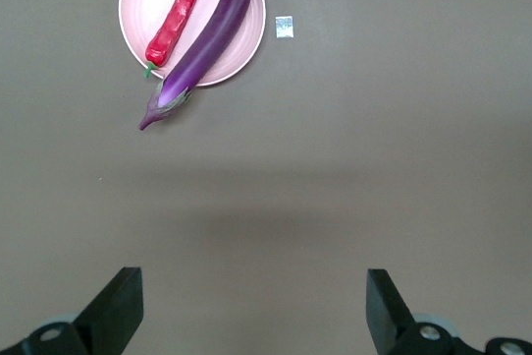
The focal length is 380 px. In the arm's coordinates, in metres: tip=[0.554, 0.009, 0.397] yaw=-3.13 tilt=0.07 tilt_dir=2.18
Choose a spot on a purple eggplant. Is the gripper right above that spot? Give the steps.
Purple eggplant: at (204, 40)
Where the gripper would land: (262, 136)
Offset right in the image ≈ -0.072 m
Offset up in the image ≈ 0.136 m
Image right, in the arm's axes = (cos(yaw), sin(yaw)) = (cos(-3.13), sin(-3.13)) = (-1.000, -0.012)
Image up, in the arm's axes = (-sin(yaw), cos(yaw)) = (0.012, -1.000)
Move = offset right × image right + offset up × image up = -0.072 × (-1.000, -0.012) + 0.136 × (0.012, -1.000) = (0.074, -0.135) m
New position = tip + move = (0.554, 0.009) + (0.074, -0.135) = (0.628, -0.126) m
Distance to move = √(0.074² + (-0.135)²) = 0.154 m
Lined up (within 0.02 m)? 0.154 ≥ 0.02, so no
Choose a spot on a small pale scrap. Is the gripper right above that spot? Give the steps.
Small pale scrap: at (285, 26)
Where the gripper would land: (262, 136)
Offset right in the image ≈ 0.037 m
Offset up in the image ≈ 0.159 m
Image right, in the arm's axes = (cos(yaw), sin(yaw)) = (cos(-3.13), sin(-3.13)) = (-1.000, -0.012)
Image up, in the arm's axes = (-sin(yaw), cos(yaw)) = (0.012, -1.000)
Move = offset right × image right + offset up × image up = 0.037 × (-1.000, -0.012) + 0.159 × (0.012, -1.000) = (-0.035, -0.159) m
New position = tip + move = (0.554, 0.009) + (-0.035, -0.159) = (0.519, -0.150) m
Distance to move = √((-0.035)² + (-0.159)²) = 0.163 m
Lined up (within 0.02 m)? 0.163 ≥ 0.02, so no
